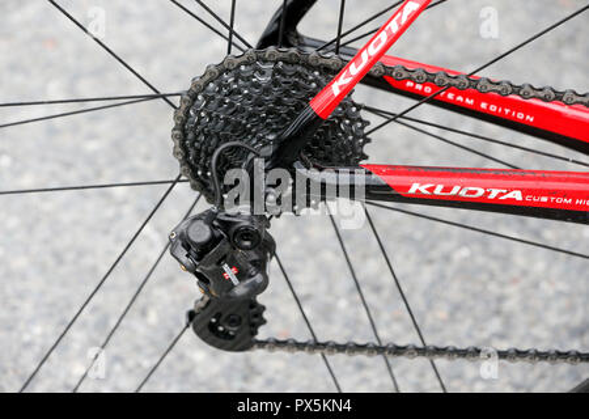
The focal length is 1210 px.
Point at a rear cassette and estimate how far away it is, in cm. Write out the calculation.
Location: (259, 114)
Edge pixels: (176, 122), (359, 106)
Apparent span = sqrt((359 - 176)**2 + (122 - 106)**2) = 184 px
True span ~ 10.8 cm
Distance from the camera = focal length * true span / apparent span = 1210 * 10.8 / 184 = 71.0 cm
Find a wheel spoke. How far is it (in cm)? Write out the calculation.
Location: (98, 287)
Edge pixels: (20, 392), (179, 177)
Apparent span = sqrt((179 - 20)**2 + (392 - 177)**2) = 267 px
True span ~ 18.1 cm
Distance from the camera = focal length * true span / apparent span = 1210 * 18.1 / 267 = 82.0 cm
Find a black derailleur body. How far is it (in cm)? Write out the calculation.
Location: (225, 274)
Edge pixels: (219, 211), (233, 350)
Apparent span = sqrt((233 - 219)**2 + (350 - 211)**2) = 140 px
True span ~ 8.0 cm
Distance from the camera = focal length * true span / apparent span = 1210 * 8.0 / 140 = 69.1 cm
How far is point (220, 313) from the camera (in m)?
0.761
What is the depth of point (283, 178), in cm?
69.5
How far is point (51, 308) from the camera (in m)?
0.948
